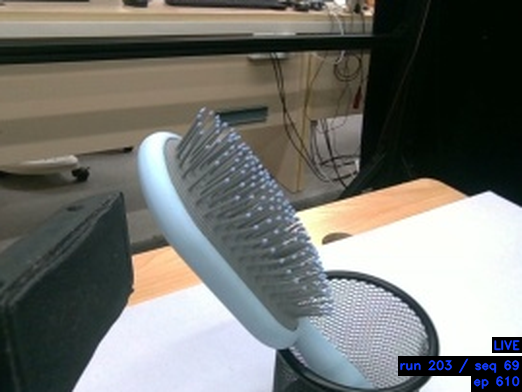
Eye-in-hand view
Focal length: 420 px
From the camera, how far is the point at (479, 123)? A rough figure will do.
141 cm
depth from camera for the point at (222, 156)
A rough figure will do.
16 cm
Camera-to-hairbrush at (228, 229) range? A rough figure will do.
16 cm
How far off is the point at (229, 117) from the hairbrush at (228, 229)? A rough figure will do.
142 cm
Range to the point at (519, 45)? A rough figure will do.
123 cm
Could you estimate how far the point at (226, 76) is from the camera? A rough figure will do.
145 cm
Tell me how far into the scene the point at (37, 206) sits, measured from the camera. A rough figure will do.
166 cm
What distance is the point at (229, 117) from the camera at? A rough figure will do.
154 cm
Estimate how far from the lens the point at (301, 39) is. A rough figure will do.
115 cm
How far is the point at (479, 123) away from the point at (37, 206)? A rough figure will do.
166 cm
